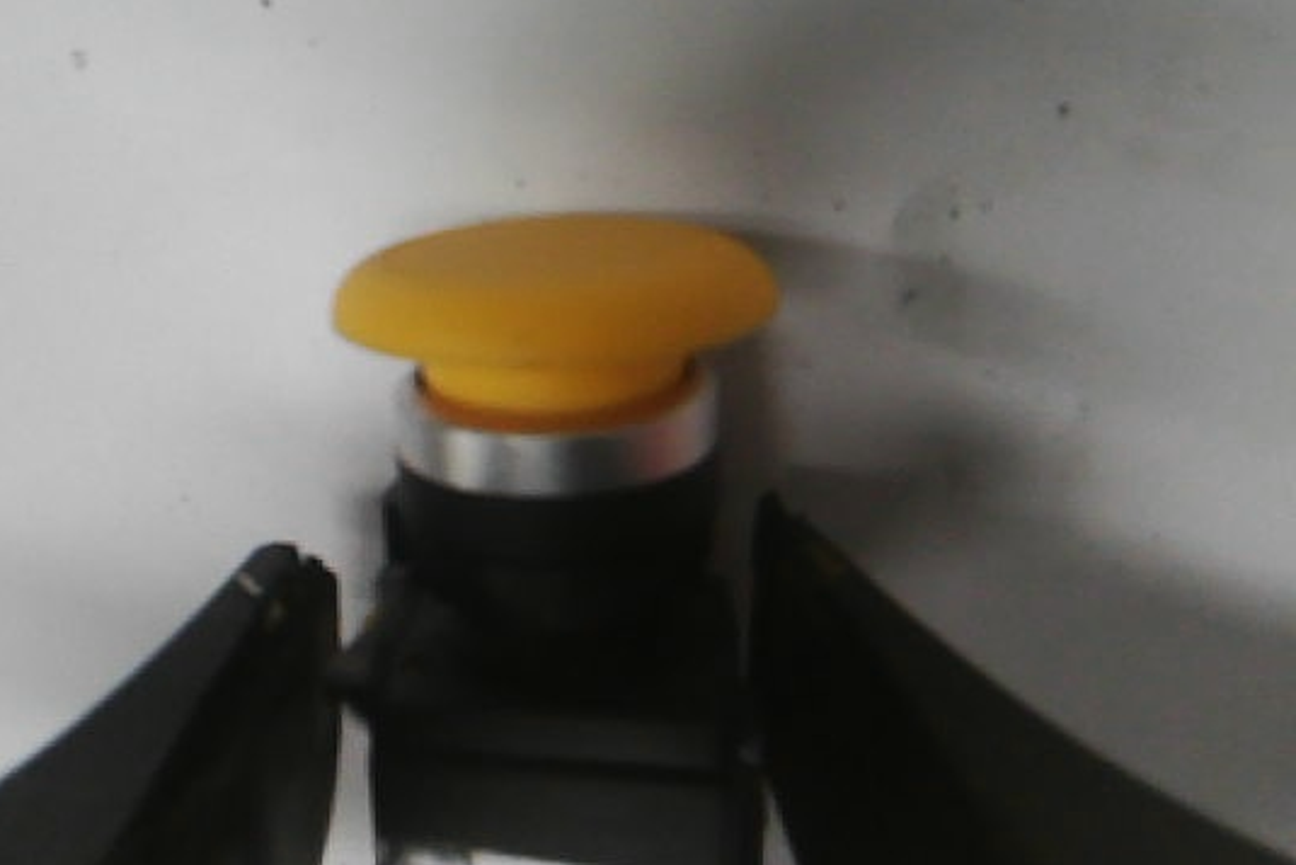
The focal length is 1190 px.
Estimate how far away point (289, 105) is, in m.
0.128
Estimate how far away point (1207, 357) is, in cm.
11.8
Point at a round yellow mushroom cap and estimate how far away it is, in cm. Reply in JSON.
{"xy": [555, 316], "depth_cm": 9.4}
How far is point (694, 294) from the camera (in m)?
0.100
